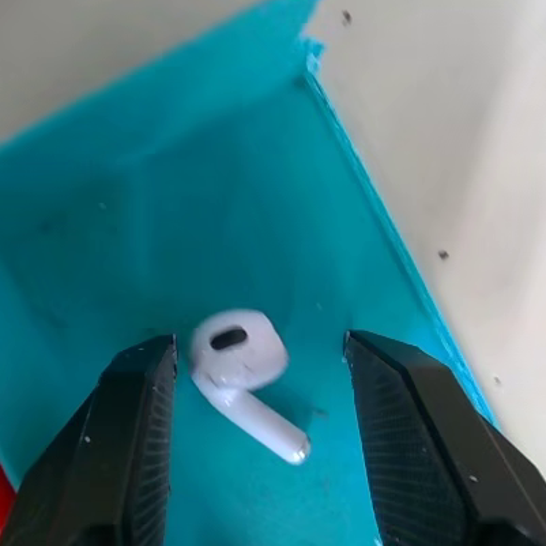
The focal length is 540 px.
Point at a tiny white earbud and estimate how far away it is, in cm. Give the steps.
Location: (238, 361)
Opposite edges: (226, 310), (258, 441)
Span in pixels = √((258 − 226)² + (441 − 310)²) = 135 px
Real span ≈ 2.5 cm
Distance = focal length × real span / span in pixels = 540 × 2.5 / 135 = 10.0 cm
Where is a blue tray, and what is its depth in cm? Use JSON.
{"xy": [81, 238], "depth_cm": 10.6}
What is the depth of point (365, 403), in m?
0.089
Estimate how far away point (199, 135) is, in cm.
10.5
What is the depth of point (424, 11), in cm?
11.2
